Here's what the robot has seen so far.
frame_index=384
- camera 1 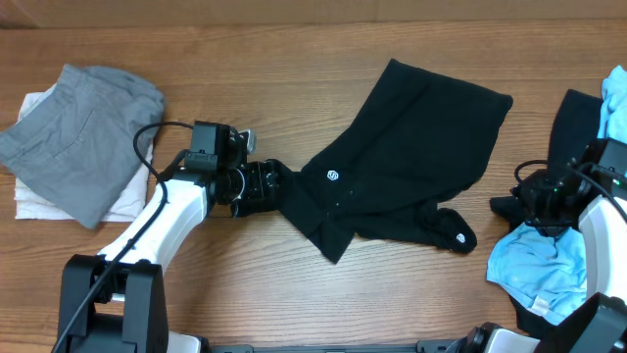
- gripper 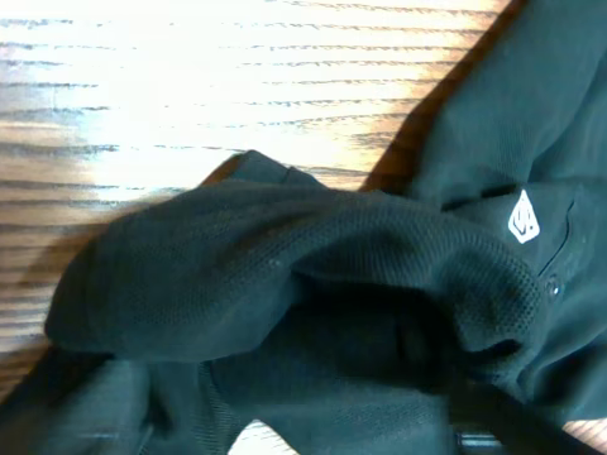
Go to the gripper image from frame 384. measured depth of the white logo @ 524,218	18.1cm
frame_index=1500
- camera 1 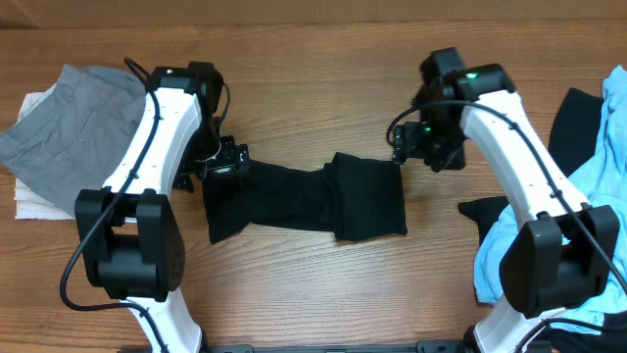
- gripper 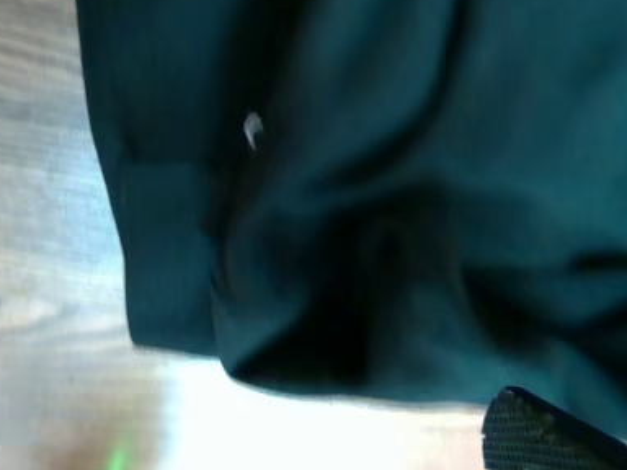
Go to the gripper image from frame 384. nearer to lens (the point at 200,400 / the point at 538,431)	the point at 538,431
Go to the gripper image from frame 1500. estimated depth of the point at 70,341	21.8cm
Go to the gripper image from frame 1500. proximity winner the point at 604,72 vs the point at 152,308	the point at 604,72
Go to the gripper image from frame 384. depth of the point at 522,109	18.3cm
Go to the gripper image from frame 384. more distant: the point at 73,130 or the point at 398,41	the point at 398,41
